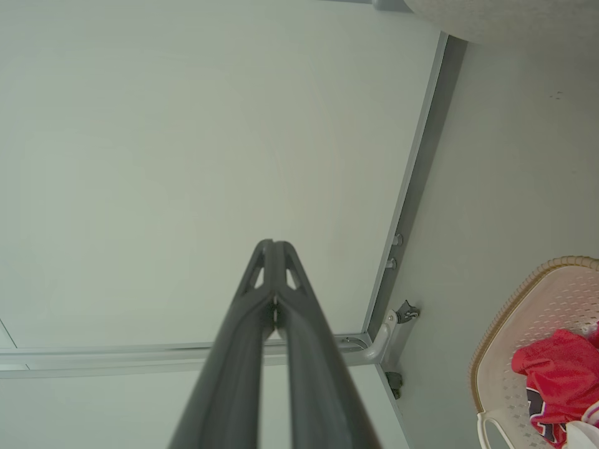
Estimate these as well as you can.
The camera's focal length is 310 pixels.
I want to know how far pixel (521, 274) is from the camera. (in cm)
approximately 58.0 cm
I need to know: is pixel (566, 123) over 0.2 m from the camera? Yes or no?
yes
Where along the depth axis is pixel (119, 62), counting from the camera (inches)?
approximately 22.5 in
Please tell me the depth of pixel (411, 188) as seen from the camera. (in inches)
approximately 35.9 in
